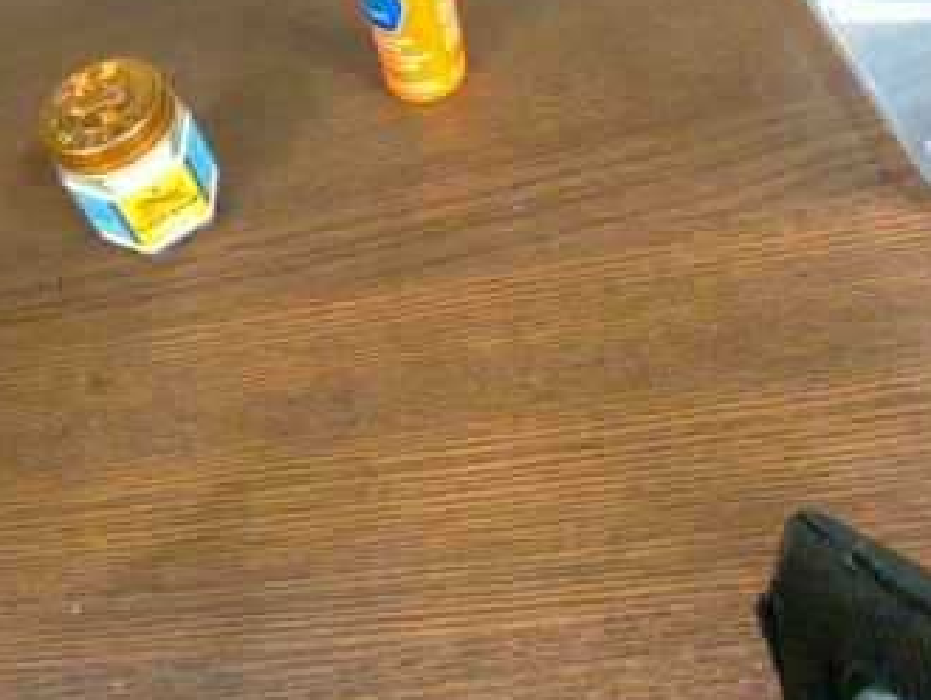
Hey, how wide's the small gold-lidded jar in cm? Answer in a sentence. My estimate is 4.2 cm.
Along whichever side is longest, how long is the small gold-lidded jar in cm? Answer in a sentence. It comes to about 5.9 cm.
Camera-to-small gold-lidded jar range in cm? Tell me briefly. Roughly 26.1 cm from the viewpoint.
